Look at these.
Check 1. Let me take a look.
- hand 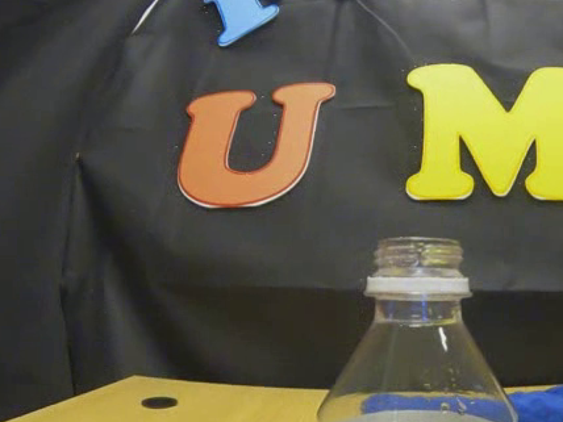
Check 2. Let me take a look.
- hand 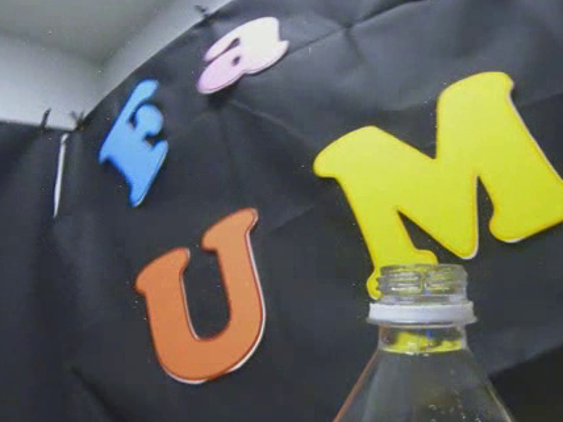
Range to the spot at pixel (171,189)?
about 0.813 m
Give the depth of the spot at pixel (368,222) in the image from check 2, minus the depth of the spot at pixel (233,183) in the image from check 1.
-0.150 m
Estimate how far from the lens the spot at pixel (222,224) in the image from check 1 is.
about 0.702 m
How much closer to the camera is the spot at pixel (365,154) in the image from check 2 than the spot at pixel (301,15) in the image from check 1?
0.209 m
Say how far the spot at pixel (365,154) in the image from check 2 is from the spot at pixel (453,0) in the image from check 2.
about 0.407 m
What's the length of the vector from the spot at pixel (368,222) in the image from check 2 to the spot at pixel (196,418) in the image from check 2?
about 0.452 m
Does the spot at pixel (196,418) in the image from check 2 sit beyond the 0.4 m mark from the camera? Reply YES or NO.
YES
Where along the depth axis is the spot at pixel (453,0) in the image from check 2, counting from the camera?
about 0.660 m
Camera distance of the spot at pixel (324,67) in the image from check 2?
about 0.717 m
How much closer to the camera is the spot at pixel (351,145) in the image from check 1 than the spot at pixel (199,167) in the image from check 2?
0.123 m
